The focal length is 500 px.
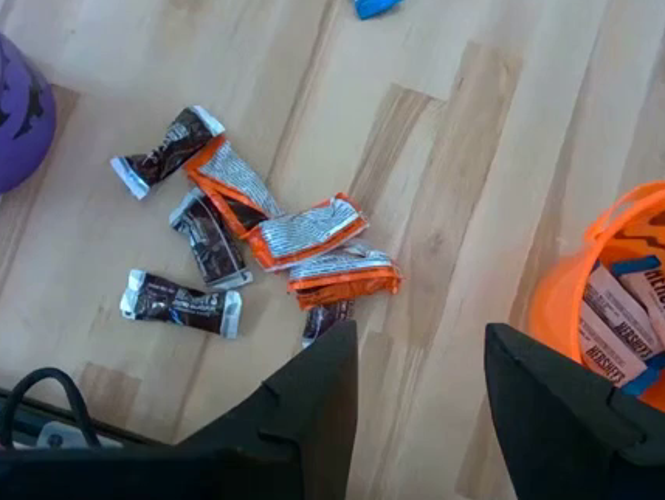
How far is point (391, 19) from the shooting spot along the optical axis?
35.6 cm

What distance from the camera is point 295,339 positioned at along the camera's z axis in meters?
0.339

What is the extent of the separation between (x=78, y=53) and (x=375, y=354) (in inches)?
11.56

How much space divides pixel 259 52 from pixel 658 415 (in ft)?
1.150

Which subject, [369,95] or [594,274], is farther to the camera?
[369,95]

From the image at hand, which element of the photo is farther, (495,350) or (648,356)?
(648,356)

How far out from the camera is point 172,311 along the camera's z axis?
13.23 inches

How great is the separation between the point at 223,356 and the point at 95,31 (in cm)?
24.4

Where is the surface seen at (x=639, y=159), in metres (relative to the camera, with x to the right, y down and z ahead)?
(0.218, -0.065, 0.338)

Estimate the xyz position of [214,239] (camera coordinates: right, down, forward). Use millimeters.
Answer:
(-75, -6, 334)

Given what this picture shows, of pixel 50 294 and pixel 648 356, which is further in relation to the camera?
pixel 50 294

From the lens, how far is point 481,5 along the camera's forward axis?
354 mm

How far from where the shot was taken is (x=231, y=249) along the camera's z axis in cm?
33.3

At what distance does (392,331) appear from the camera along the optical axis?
13.25 inches

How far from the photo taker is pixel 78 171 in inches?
14.11

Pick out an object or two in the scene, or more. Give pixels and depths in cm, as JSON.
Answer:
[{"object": "orange basket", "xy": [574, 308], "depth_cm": 22.0}]

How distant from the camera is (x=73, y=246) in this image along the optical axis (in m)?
0.353

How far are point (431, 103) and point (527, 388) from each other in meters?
0.301
